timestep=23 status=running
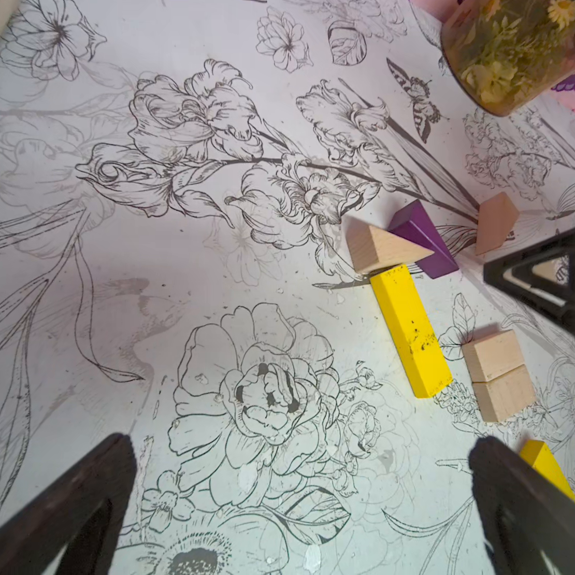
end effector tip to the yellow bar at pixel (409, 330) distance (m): 0.180
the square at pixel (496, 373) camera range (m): 0.288
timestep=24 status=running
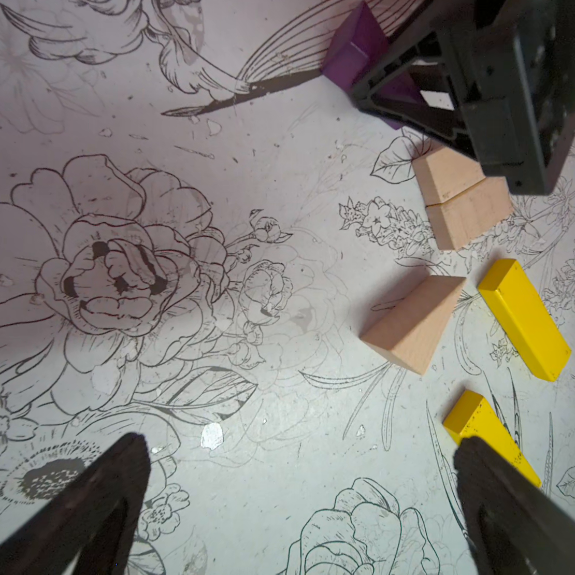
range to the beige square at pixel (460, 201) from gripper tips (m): 0.181
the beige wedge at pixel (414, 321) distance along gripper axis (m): 0.095
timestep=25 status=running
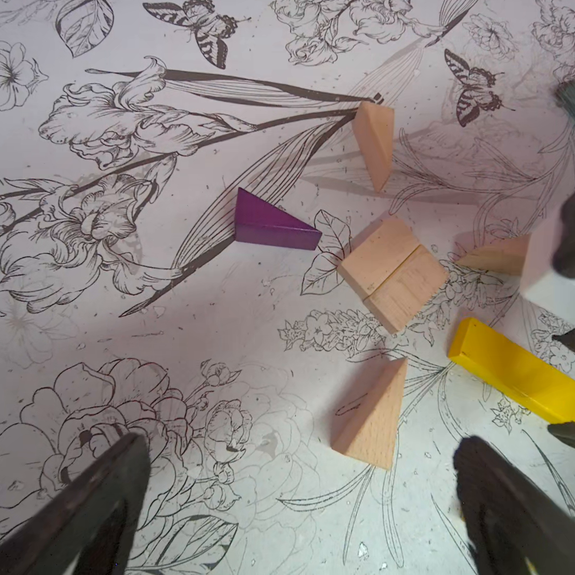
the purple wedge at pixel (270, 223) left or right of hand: left
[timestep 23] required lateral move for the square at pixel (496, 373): right
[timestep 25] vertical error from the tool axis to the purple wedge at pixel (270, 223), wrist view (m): 0.004 up
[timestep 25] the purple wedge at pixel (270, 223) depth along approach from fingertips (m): 0.151
